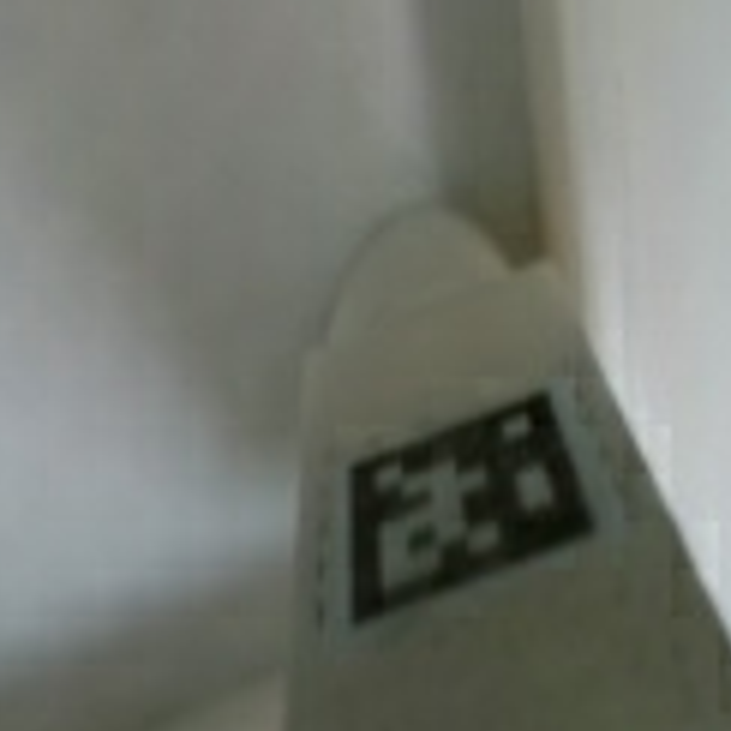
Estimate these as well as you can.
whether the surface at (548,656) is farther from the viewer than the surface at (626,200)
(Y/N)
N
whether the surface at (662,362) is farther from the viewer than the surface at (470,590)
(Y/N)
Y
whether the surface at (722,86) is farther from the viewer than the surface at (278,182)
(Y/N)
N
